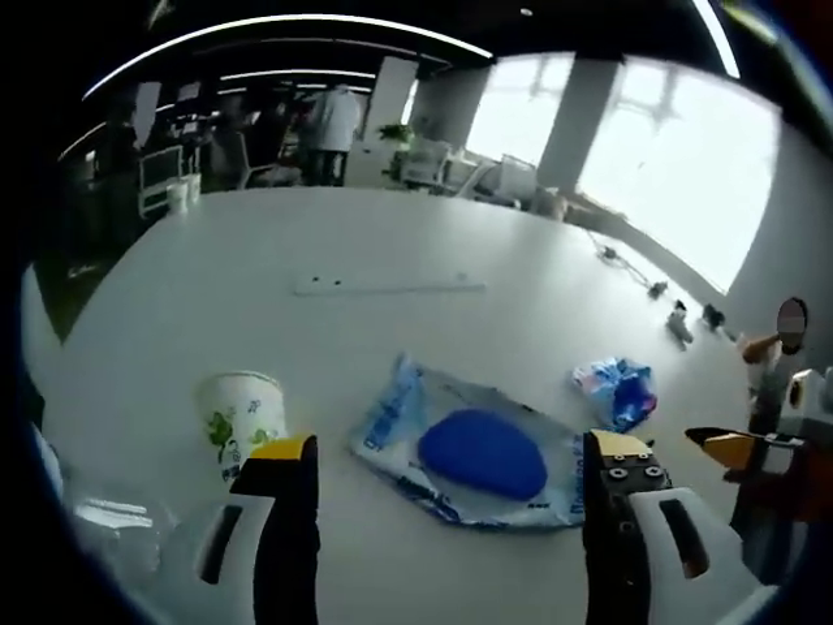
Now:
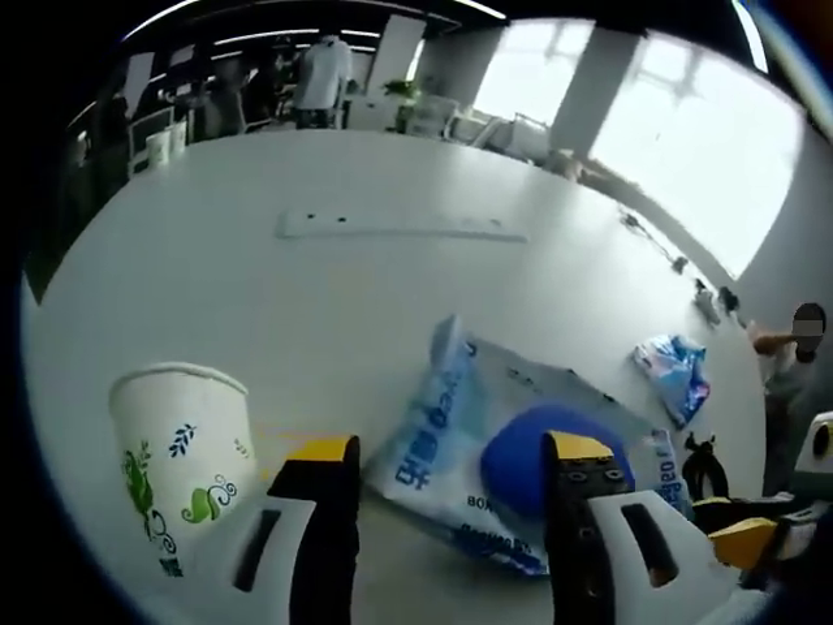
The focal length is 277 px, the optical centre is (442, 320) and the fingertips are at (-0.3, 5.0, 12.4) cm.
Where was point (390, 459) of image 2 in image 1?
[361, 432]
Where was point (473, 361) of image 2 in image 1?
[420, 379]
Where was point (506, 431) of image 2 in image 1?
[440, 424]
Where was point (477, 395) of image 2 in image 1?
[421, 400]
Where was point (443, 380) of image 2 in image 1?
[396, 390]
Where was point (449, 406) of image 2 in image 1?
[400, 405]
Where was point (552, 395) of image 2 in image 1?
[478, 404]
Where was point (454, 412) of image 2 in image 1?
[404, 408]
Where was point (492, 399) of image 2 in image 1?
[431, 403]
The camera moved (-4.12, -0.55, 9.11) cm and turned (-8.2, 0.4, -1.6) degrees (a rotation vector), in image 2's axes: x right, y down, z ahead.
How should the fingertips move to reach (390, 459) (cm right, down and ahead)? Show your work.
Same point in image 1: (361, 432)
Lens distortion: small
Without the rotation = (361, 432) rotated by (8.2, -0.4, 1.6) degrees = (360, 386)
Shift in y = 386 − 459 = -73 px
Pixels from centre = 386 − 320 = 66 px
Depth = (focal length × move down − pixels from centre × move ahead) / shift = (277 × (-0.55) − 66 × 9.11) / (-73) = (-152.35 − 601.26) / (-73) = -753.61 / (-73) = 10.3 cm
Right of the camera ≈ -2.2 cm
Down from the camera ≈ 5.8 cm
From the fingertips = (right, down, depth) − fingertips = (-2.2, 5.8, 10.3) − (-0.3, 5.0, 12.4) = (-1.9, 0.8, -2.1) cm
Is that point where the fingertips would close? yes
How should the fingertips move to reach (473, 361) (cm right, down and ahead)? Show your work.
Same point in image 1: (420, 379)
Lens distortion: small
Without the rotation = (420, 379) rotated by (8.2, -0.4, 1.6) degrees = (417, 338)
Shift in x = 417 − 473 = -56 px
Pixels from centre = 417 − 442 = -25 px
Depth = (focal length × move right − pixels from centre × move ahead) / shift = (277 × (-4.12) − (-25) × 9.11) / (-56) = (-1141.24 − (-227.75)) / (-56) = -913.49 / (-56) = 16.3 cm
Right of the camera = (x − centre x) × depth / focal length = (473 − 442) × 16.3 / 277 = 1.8 cm
Down from the camera = (y − centre y) × depth / focal length = (361 − 320) × 16.3 / 277 = 2.4 cm
From the fingertips = (right, down, depth) − fingertips = (1.8, 2.4, 16.3) − (-0.3, 5.0, 12.4) = (2.1, -2.6, 3.9) cm
Is that point where the fingertips would close? no
